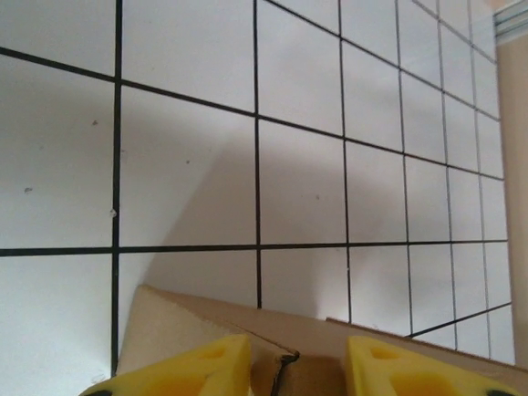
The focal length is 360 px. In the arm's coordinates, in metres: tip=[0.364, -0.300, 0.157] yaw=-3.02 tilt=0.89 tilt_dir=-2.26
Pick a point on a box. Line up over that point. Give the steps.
Box: at (183, 319)
Spot straight below the gripper: (295, 352)
Offset right in the picture: about 0.001 m
Offset up in the picture: about 0.000 m
Picture right, in the arm's axes = (cos(yaw), sin(yaw)) = (cos(-3.02), sin(-3.02)) = (-0.993, -0.121)
Picture up, in the arm's axes = (-sin(yaw), cos(yaw)) = (0.121, -0.993)
Move = offset right * picture right + offset up * picture up = 0.001 * (-0.993, -0.121) + 0.000 * (0.121, -0.993) = (-0.001, 0.000) m
Goal = tip + move = (0.364, -0.300) + (-0.001, 0.000) = (0.363, -0.300) m
Distance to move = sqrt((-0.001)^2 + 0.000^2) = 0.001 m
Lined up already (within 0.02 m)? 0.001 < 0.02, so yes
